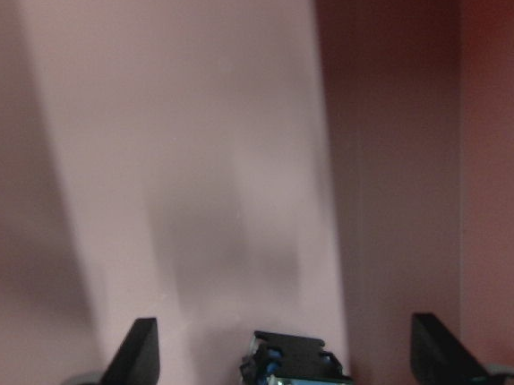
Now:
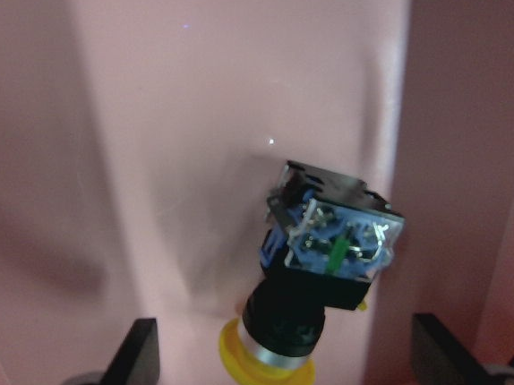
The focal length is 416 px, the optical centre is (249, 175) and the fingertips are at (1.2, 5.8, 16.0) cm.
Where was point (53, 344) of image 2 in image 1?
out of view
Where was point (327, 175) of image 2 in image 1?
[287, 343]
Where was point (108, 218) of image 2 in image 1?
out of view
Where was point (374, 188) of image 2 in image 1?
[331, 346]
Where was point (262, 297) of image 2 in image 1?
out of view
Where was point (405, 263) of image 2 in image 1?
out of view
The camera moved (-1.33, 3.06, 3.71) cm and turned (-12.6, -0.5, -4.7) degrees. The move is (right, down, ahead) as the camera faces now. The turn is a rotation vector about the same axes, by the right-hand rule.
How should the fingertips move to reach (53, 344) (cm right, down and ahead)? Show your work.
In image 1: out of view, so can't triangulate
Depth by eye ≈ 16.3 cm
Right of the camera = (x - centre x) × depth / focal length = (53 - 249) × 16.3 / 416 = -7.7 cm
Down from the camera = (y - centre y) × depth / focal length = (344 - 175) × 16.3 / 416 = 6.6 cm
From the fingertips = (right, down, depth) - fingertips = (-7.7, 6.6, 16.3) - (1.2, 5.8, 16.0) = (-8.9, 0.8, 0.3) cm
Between the fingers? no
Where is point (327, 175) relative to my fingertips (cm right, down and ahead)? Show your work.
In image 1: (287, 343)
Lens distortion: small
With the camera's turn undone = (287, 343) rotated by (12.6, 0.5, 4.7) degrees = (279, 246)
Disparity in y = 246 - 175 = 71 px
Pixels from centre = 246 - 175 = 71 px
Depth = (focal length × move down - pixels from centre × move ahead) / disparity = (416 × 3.06 - 71 × 3.71) / 71 = (1272.96 - 263.41) / 71 = 1009.55 / 71 = 14.2 cm
Right of the camera = (x - centre x) × depth / focal length = (327 - 249) × 14.2 / 416 = 2.7 cm
Down from the camera = (y - centre y) × depth / focal length = (175 - 175) × 14.2 / 416 = 0.0 cm
From the fingertips = (right, down, depth) - fingertips = (2.7, 0.0, 14.2) - (1.2, 5.8, 16.0) = (1.5, -5.8, -1.8) cm
Between the fingers? no
